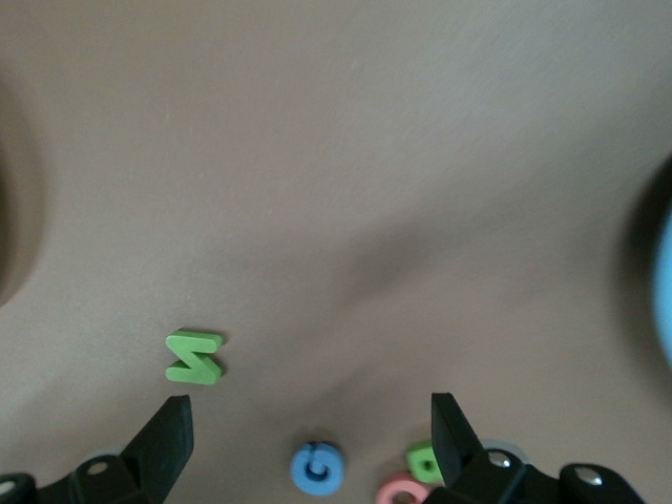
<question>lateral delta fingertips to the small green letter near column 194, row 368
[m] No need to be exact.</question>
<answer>Left: 0.08 metres.</answer>
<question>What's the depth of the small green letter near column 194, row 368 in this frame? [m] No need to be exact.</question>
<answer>0.25 metres.</answer>
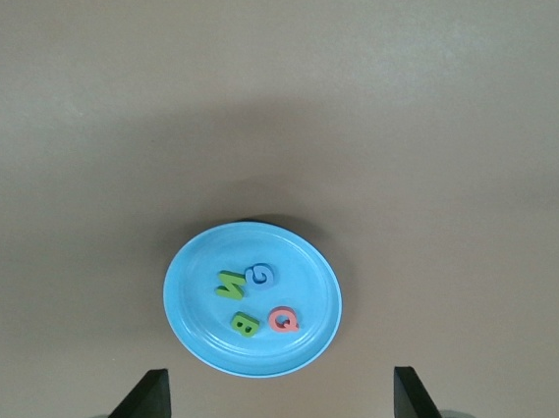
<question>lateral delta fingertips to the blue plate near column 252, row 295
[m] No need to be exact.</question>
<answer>Left: 0.05 metres.</answer>
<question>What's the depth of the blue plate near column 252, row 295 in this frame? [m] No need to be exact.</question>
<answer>0.44 metres.</answer>
